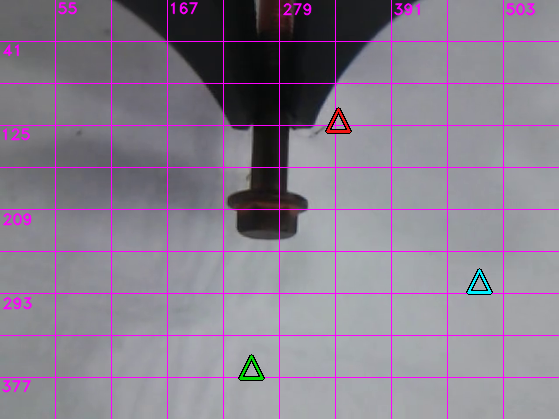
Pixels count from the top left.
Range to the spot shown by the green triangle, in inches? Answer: Approximately 5.9 inches.
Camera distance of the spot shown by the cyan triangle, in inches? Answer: Approximately 6.8 inches.
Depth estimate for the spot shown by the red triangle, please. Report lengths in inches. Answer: Close to 6.8 inches.
